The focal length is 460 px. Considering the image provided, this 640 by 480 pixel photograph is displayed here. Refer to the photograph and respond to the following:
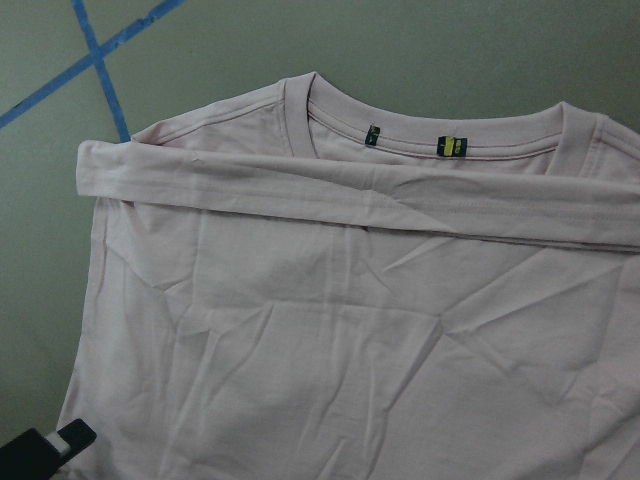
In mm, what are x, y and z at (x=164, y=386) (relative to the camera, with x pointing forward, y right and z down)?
(361, -122, 116)

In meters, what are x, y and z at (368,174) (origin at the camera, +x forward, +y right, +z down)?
(0.301, 0.031, -0.042)

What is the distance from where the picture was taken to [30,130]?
1.300 ft

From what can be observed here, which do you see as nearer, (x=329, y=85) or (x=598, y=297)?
(x=598, y=297)

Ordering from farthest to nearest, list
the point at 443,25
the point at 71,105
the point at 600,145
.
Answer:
the point at 71,105 > the point at 443,25 > the point at 600,145

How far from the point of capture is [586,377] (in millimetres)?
265

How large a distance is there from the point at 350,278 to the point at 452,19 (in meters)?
0.173

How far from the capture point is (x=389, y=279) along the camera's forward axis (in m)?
0.300

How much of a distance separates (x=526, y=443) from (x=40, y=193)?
0.415m

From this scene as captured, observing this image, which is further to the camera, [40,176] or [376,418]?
[40,176]

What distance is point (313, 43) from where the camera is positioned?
311 millimetres

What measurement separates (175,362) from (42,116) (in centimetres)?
23.7

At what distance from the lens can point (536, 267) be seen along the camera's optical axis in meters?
0.271

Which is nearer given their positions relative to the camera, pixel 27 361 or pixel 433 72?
pixel 433 72

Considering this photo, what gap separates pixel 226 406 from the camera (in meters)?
0.343

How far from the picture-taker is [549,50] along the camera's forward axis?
26.5cm

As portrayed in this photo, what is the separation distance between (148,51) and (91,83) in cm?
6.0

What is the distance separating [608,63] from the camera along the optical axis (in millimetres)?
255

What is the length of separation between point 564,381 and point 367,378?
0.387 feet

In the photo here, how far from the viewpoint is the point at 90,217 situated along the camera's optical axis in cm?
37.9

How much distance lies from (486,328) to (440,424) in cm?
6.9

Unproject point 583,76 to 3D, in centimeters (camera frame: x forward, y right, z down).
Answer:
(26.0, 14.8, -9.1)

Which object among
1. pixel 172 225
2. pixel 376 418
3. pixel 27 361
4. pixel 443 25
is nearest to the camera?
pixel 443 25
